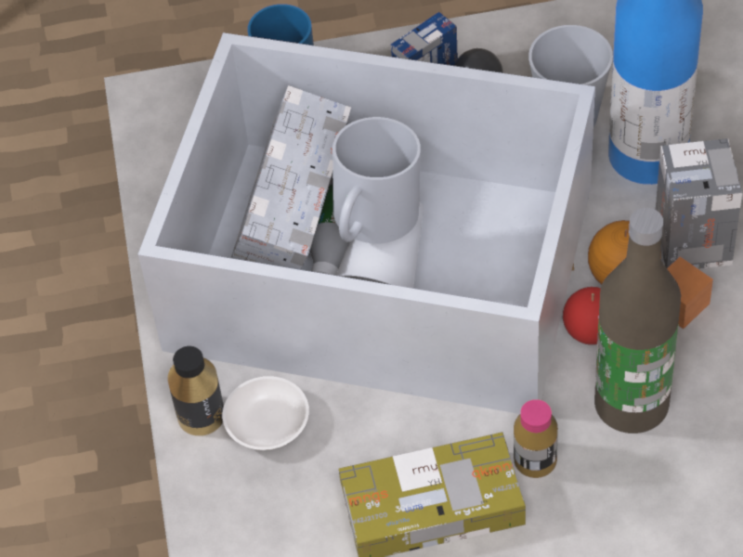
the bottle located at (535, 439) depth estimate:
2.00 m.
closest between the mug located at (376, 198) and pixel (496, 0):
The mug located at (376, 198).
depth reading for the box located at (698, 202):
2.10 m.
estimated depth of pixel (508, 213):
2.25 m.
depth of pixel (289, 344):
2.10 m.
